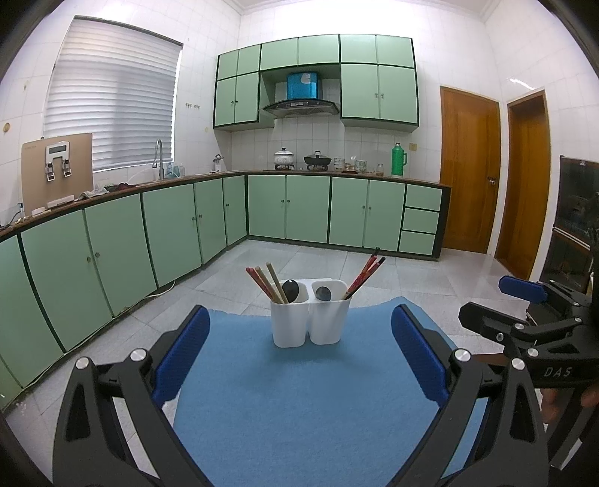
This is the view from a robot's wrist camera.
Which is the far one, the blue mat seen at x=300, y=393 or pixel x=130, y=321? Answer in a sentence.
Pixel x=130, y=321 is further away.
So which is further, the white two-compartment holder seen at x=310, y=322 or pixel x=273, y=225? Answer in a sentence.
Pixel x=273, y=225 is deeper.
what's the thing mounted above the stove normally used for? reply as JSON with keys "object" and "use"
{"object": "range hood", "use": "extracting smoke and cooking fumes"}
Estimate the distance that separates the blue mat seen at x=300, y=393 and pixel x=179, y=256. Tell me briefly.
Looks like 1.55 meters.
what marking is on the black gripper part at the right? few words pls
The letters "DAS"
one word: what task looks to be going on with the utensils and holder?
Sorting
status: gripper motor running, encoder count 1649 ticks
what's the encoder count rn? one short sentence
The encoder count is 1649 ticks.
